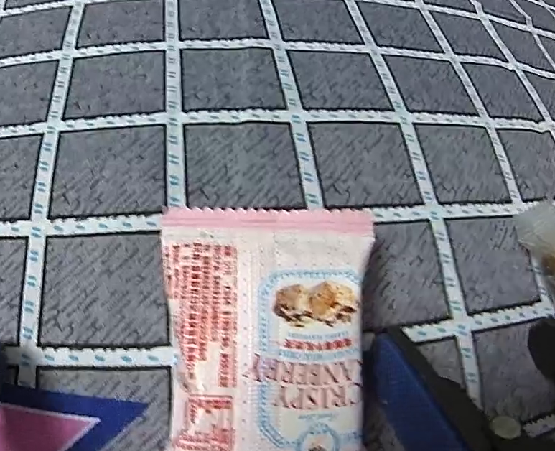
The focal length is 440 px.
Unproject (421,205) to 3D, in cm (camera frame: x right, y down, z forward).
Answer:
(4.9, -0.6, 14.4)

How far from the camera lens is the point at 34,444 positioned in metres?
0.09

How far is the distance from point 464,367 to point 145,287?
0.10 meters

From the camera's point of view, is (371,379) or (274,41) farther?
(274,41)

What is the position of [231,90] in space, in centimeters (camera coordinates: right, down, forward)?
(-1.5, -4.8, 15.1)

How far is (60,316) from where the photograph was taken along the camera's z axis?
0.11m

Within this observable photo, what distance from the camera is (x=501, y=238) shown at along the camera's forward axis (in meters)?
0.14

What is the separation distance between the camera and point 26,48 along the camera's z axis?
14.9 cm

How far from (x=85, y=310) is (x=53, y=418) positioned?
0.03 metres

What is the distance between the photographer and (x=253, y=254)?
0.11 meters

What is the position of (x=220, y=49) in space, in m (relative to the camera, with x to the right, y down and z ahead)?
(-0.020, -0.069, 0.162)

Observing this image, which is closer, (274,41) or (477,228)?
(477,228)

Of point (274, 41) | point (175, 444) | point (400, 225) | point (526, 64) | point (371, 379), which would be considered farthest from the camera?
point (526, 64)

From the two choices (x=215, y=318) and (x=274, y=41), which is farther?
(x=274, y=41)

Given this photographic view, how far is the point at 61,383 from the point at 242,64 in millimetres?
126

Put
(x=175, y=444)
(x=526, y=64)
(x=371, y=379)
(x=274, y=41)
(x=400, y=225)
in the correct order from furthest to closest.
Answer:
(x=526, y=64), (x=274, y=41), (x=400, y=225), (x=371, y=379), (x=175, y=444)

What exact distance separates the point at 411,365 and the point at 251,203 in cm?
6.7

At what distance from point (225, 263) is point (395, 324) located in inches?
2.12

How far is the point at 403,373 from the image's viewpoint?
0.09 m

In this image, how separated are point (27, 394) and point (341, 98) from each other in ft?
0.47

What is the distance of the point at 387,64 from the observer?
6.84 inches

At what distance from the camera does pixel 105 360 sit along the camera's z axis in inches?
4.13

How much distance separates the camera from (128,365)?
0.11 m
